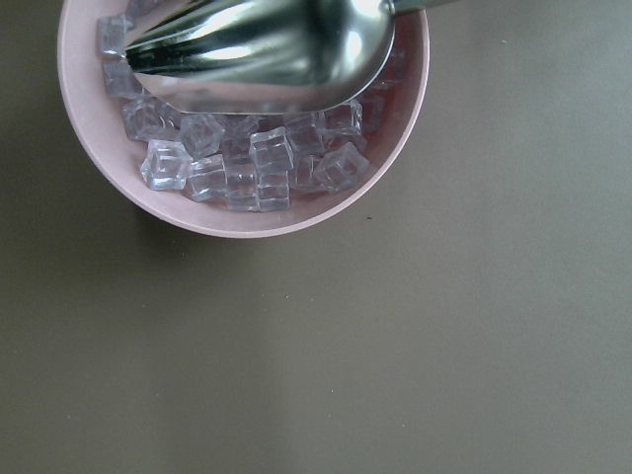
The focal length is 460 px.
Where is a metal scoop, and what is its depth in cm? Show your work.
Position in the image: (222, 56)
Edges: (126, 56), (387, 56)
Size in the image = 387 - 126 = 261 px
Actual size ≈ 14.4 cm
Distance from the camera = focal length · actual size / size in the image = 460 · 14.4 / 261 = 25.4 cm
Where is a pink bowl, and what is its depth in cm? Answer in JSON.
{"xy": [95, 116], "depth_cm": 25.9}
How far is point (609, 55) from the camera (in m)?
0.339
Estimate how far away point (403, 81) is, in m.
0.267
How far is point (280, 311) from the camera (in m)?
0.344
